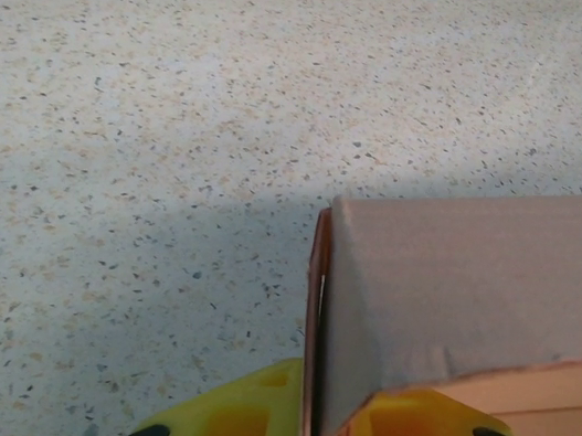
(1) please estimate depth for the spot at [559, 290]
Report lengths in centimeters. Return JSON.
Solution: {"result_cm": 4.9}
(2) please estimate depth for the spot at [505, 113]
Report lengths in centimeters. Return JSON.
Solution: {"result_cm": 26.5}
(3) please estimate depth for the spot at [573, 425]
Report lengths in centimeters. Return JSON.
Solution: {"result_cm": 13.4}
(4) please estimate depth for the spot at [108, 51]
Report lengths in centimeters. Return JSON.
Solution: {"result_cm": 24.4}
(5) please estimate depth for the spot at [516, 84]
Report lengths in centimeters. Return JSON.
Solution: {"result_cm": 28.5}
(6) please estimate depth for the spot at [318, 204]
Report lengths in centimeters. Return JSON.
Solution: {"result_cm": 20.1}
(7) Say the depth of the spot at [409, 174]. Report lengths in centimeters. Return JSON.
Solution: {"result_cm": 22.1}
